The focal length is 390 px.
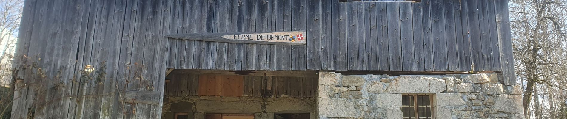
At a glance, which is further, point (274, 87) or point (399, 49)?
point (274, 87)

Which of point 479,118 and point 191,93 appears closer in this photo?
point 479,118

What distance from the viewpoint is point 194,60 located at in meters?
5.64

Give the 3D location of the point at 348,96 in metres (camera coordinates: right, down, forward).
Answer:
(0.91, 0.53, 5.53)

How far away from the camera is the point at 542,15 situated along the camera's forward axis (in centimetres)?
916

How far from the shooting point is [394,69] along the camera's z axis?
18.6 feet

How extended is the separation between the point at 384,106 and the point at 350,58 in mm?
821

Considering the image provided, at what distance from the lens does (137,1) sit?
5.87m

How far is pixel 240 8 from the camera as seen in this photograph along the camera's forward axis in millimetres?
5871

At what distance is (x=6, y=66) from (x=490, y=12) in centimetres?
1059

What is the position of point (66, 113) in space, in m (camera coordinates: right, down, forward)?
(-3.01, 0.76, 5.48)

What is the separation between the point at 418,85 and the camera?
18.2 feet

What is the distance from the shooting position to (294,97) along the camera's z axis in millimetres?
7961

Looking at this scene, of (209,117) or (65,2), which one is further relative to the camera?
(209,117)

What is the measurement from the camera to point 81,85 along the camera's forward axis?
18.2ft

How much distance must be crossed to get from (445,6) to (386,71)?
1.32 meters

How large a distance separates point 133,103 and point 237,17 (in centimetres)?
191

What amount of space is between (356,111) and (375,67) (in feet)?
2.29

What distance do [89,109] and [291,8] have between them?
10.5 ft

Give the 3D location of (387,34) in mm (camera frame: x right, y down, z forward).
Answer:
(1523, -366, 5789)

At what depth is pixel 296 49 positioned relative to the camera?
5.72 metres
